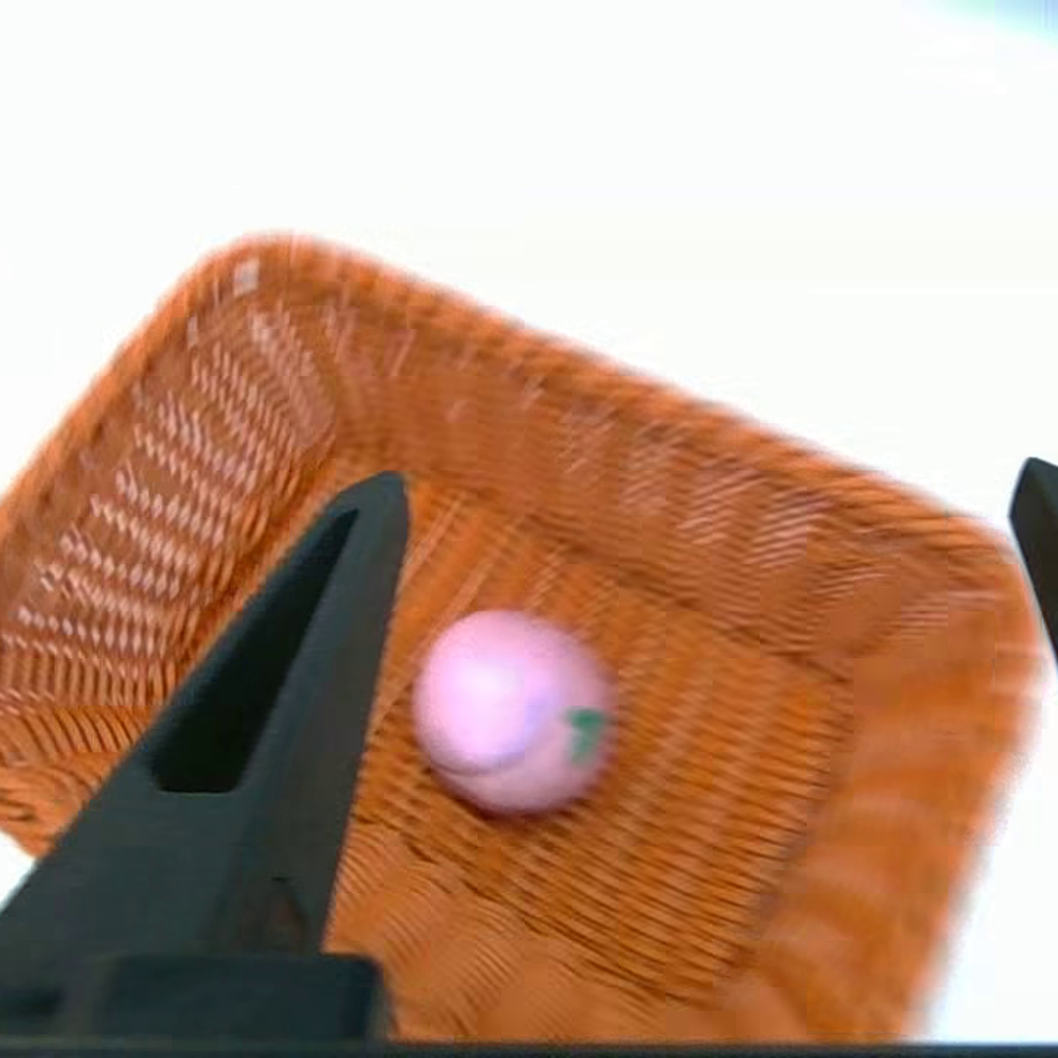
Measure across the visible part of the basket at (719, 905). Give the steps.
Real size ≈ 27.0 cm
Edges: (14, 485), (959, 896)
Size in the image = √((959 - 14)² + (896 - 485)²) = 1031 px
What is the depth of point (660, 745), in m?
0.312
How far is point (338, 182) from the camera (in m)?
0.429
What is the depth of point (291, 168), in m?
0.434
